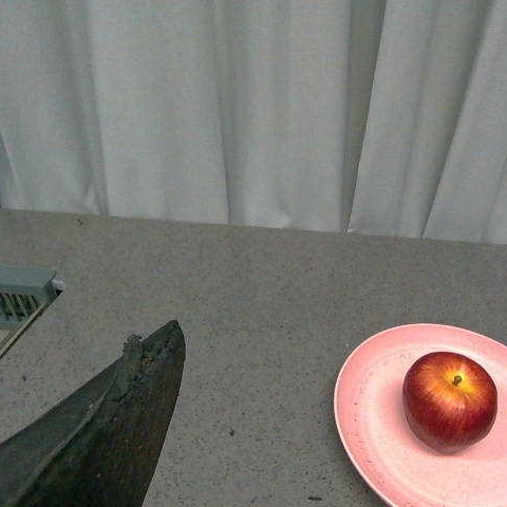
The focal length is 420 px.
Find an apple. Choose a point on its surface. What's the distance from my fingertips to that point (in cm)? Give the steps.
Where the fingertips would meet: pixel (359, 336), depth ≈ 10.2 cm
Apple: pixel (448, 390), depth ≈ 35.1 cm
Ahead = object depth − fingertip depth = 35.1 − 10.2 = 24.9 cm
Right of the fingertips ≈ 9.9 cm
Down from the fingertips ≈ 9.0 cm
Distance = √(ahead² + right² + down²) = √(24.9² + 9.9² + 9.0²) = 28.3 cm
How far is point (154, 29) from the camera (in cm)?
55.7
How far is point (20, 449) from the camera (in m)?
0.062
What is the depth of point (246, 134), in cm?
63.9
